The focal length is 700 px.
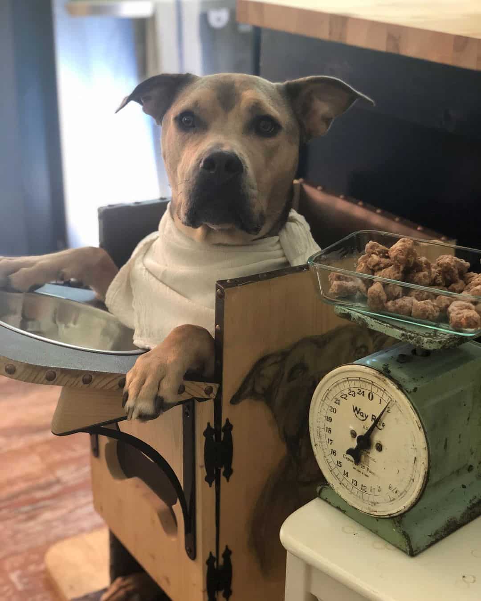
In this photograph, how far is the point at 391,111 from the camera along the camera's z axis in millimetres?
1396

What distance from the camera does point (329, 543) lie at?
0.90 m

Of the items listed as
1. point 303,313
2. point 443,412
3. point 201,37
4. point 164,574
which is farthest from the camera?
point 201,37

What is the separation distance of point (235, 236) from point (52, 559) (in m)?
1.04

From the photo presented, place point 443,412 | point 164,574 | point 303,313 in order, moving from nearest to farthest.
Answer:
point 443,412 → point 303,313 → point 164,574

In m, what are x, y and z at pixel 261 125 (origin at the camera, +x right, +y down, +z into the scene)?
(0.04, -0.30, 1.21)

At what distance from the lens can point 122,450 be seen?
1.47 m

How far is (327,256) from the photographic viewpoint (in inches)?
37.6

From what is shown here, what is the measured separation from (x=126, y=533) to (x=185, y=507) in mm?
362

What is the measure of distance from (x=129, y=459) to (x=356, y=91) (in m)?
0.85

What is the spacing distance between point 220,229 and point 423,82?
0.49 m

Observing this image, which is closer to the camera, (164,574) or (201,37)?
(164,574)

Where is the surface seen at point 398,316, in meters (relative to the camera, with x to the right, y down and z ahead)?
(0.19, 0.02, 0.83)

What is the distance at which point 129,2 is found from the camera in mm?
2355

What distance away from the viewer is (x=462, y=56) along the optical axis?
1.07 meters

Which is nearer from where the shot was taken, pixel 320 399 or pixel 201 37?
pixel 320 399

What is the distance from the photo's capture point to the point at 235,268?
117 centimetres

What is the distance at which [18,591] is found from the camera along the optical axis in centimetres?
168

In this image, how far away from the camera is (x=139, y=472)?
144cm

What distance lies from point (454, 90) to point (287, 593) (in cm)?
89

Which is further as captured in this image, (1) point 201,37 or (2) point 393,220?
(1) point 201,37

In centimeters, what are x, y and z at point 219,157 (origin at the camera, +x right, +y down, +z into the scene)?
(-3, -22, 110)

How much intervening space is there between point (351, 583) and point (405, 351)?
0.97ft
